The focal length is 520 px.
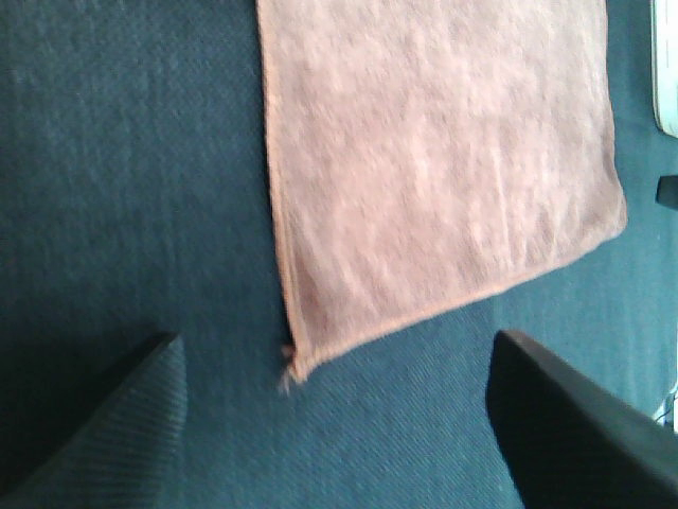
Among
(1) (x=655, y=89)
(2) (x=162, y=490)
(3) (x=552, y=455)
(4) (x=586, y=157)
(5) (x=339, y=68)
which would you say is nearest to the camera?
(3) (x=552, y=455)

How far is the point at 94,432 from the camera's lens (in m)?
0.078

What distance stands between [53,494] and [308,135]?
0.117 m

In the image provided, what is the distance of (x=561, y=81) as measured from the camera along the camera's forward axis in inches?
12.28

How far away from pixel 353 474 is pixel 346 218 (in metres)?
0.086

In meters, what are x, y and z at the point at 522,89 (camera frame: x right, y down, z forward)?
(0.096, -0.073, 0.272)

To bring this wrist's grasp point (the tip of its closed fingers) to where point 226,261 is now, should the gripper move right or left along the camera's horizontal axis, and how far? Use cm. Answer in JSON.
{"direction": "left", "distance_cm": 2.9}

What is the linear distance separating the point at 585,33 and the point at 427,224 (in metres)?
0.220

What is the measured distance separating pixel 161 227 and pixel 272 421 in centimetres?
6.5

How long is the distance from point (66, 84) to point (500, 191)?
0.199 meters

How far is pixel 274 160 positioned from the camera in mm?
150

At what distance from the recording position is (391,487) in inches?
7.57

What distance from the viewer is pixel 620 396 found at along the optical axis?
1.341 feet

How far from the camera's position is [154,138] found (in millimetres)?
124

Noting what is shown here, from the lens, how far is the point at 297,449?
0.158 meters

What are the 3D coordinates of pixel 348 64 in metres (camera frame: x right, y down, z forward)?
(0.004, -0.055, 0.173)

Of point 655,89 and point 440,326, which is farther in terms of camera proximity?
point 655,89

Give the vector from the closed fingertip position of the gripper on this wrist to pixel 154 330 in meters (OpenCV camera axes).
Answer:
(-0.043, -0.008, 0.004)

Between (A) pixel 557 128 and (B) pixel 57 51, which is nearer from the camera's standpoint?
(B) pixel 57 51

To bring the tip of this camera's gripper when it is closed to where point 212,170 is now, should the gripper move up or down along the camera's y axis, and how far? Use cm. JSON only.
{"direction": "up", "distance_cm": 4.8}

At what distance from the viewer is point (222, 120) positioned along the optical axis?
0.454 ft

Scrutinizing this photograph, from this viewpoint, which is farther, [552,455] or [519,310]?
[519,310]

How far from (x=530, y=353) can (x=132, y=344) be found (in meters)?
0.087

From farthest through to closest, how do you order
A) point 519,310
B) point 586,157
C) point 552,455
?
1. point 586,157
2. point 519,310
3. point 552,455

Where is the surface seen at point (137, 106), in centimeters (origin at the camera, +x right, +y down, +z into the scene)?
(-4.6, -2.9, 12.1)

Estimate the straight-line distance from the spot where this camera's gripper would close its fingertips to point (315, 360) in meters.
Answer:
0.044

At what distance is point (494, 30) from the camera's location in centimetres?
24.8
